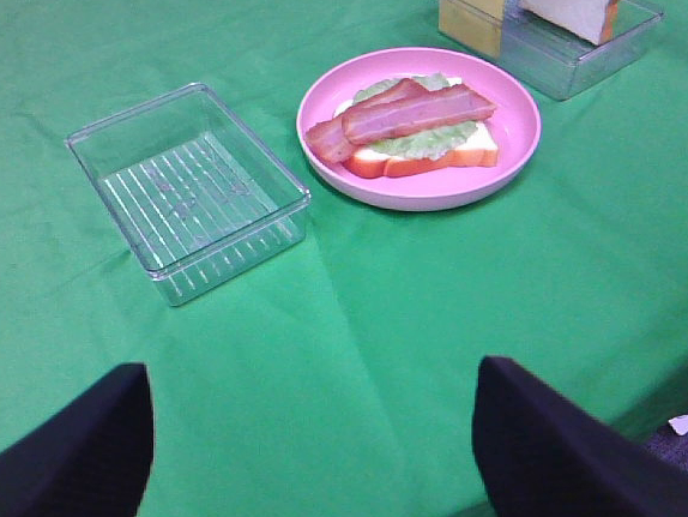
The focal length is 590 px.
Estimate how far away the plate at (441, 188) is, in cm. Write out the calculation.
Real size: about 20.8 cm
Edges: (296, 128), (539, 128)
Size in pixels = 539 - 296 = 243 px
Distance from the camera = focal length * real size / size in pixels = 590 * 20.8 / 243 = 50.5 cm
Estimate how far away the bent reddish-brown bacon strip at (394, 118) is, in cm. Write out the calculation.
Real size: about 13.3 cm
Edges: (343, 129), (485, 99)
Size in pixels = sqrt((485 - 343)^2 + (129 - 99)^2) = 145 px
Distance from the camera = focal length * real size / size in pixels = 590 * 13.3 / 145 = 54.1 cm
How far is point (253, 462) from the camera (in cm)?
36.4
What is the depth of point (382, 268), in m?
0.45
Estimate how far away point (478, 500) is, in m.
0.35
